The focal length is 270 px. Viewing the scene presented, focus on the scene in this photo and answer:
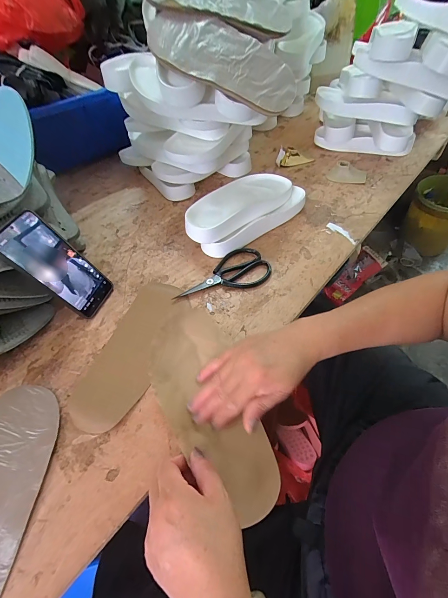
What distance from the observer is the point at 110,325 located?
451mm

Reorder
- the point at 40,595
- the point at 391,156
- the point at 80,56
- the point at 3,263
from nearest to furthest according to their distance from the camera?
the point at 40,595 < the point at 3,263 < the point at 391,156 < the point at 80,56

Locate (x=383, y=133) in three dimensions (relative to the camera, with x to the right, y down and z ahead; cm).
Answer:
(36.0, -36.9, 61.5)

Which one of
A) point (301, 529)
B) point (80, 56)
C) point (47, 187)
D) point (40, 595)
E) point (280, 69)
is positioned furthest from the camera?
point (80, 56)

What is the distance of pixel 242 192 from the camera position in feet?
1.857

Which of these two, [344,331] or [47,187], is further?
[47,187]

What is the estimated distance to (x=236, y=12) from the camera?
460 millimetres

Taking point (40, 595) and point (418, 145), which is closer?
point (40, 595)

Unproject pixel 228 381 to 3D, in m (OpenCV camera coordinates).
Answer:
(0.006, 0.093, 0.303)

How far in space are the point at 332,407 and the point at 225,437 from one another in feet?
1.020

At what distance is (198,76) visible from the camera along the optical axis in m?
0.442

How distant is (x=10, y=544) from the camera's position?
0.286 meters

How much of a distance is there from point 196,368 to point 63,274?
25.4 centimetres

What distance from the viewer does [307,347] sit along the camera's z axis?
305 millimetres

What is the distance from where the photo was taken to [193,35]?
450 millimetres

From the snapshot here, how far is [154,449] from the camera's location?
32.6cm

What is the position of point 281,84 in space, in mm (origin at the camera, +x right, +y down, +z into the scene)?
(93, -338, 450)

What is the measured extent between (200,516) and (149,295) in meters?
0.337

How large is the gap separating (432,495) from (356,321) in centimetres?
18.7

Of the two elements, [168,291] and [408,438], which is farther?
[168,291]

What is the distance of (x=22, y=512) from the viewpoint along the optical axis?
30.2 cm

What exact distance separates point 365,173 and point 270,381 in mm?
590

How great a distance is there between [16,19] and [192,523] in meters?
0.862
